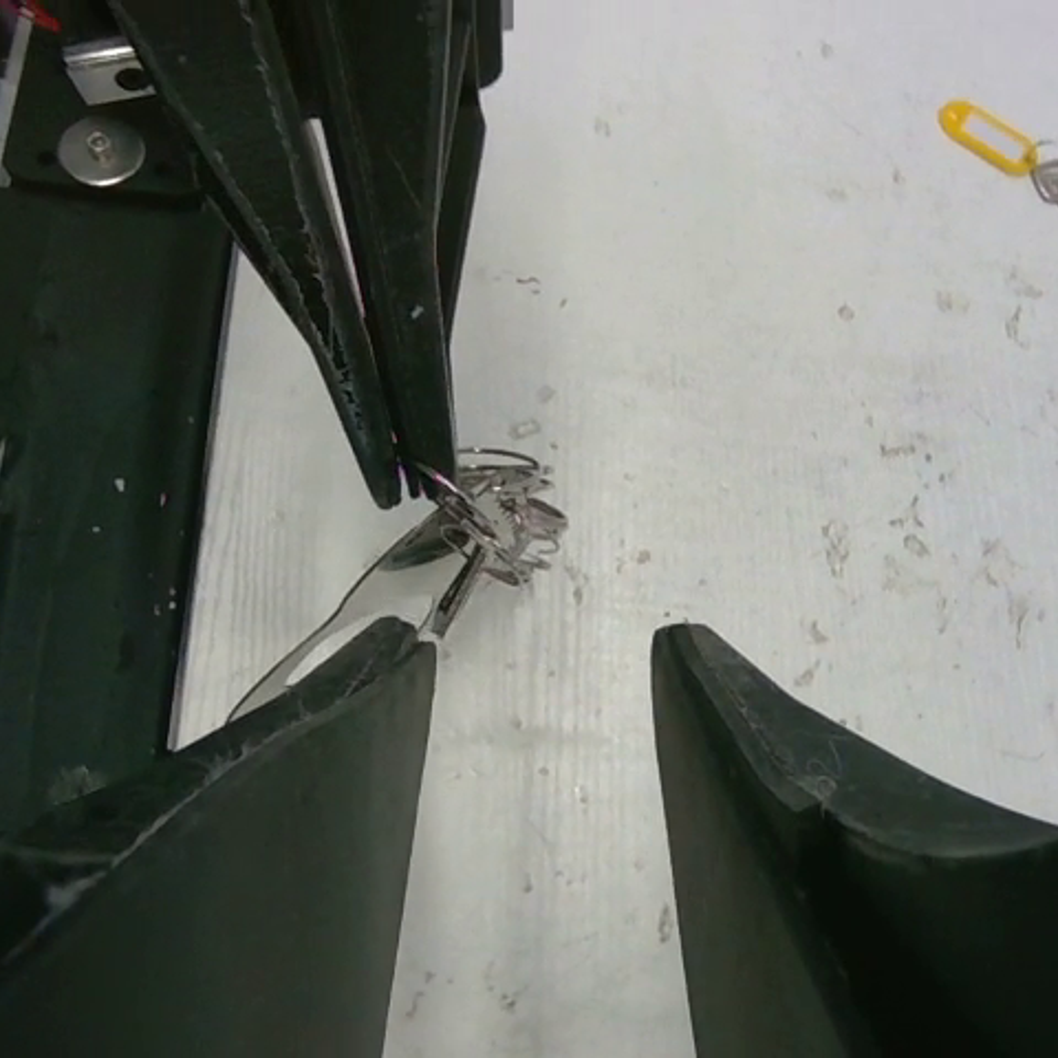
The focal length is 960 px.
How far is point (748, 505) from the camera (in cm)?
35.7
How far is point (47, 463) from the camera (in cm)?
31.8
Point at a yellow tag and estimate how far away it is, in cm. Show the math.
Location: (975, 131)
Opposite edges: (944, 108), (1033, 166)
Size in the image = √((1033 - 944)² + (166 - 108)²) = 106 px
Physical size ≈ 4.8 cm
Depth = focal length × physical size / size in the image = 960 × 4.8 / 106 = 43.5 cm
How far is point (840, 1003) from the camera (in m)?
0.062
